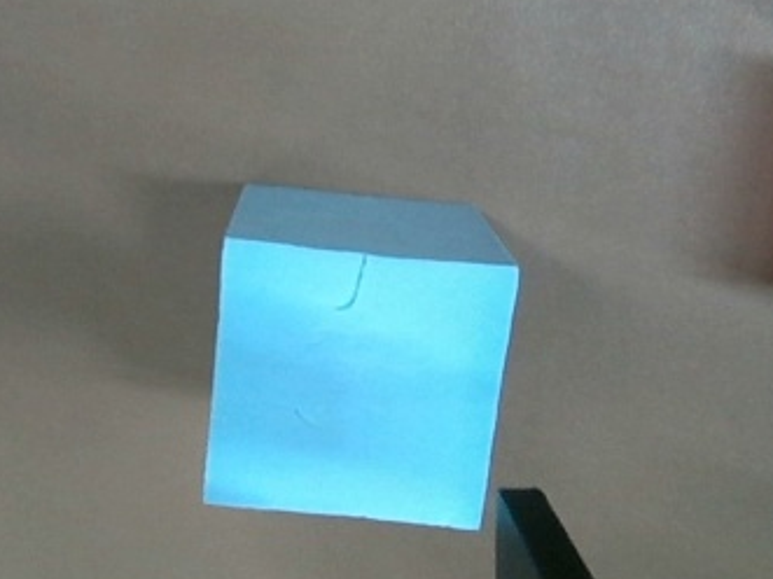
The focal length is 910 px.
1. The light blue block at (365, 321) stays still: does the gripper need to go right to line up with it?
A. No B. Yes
B.
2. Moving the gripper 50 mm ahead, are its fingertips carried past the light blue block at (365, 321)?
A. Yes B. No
A.
